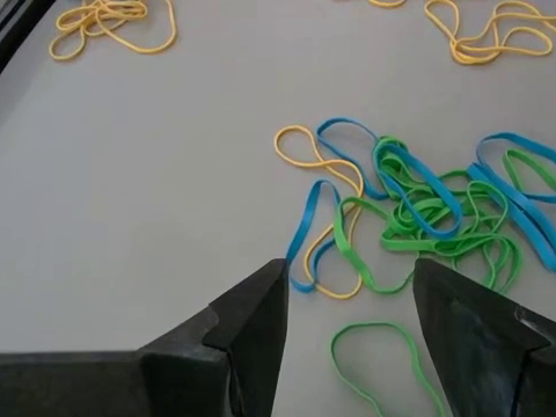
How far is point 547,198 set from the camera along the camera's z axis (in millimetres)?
219

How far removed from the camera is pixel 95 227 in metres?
0.264

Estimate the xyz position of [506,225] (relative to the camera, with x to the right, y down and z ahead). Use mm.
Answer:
(145, 11, 223)

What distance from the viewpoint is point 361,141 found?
269 mm

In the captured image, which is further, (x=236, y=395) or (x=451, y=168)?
(x=451, y=168)

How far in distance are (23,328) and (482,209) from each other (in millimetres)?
292

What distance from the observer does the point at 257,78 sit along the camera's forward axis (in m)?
0.310

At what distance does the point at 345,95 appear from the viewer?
0.291m

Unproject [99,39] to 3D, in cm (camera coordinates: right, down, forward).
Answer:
(-16.0, -15.2, 35.5)

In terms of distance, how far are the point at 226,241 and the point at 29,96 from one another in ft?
0.729

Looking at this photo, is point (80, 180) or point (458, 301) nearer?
point (458, 301)

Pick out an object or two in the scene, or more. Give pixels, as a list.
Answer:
- single green band [377,359]

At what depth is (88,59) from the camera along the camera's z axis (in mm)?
344

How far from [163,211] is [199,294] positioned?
6.6 cm

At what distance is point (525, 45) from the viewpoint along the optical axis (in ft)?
0.959

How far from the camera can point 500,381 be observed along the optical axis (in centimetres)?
6.0

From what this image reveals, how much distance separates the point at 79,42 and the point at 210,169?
19.5 cm

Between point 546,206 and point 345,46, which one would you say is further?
point 345,46
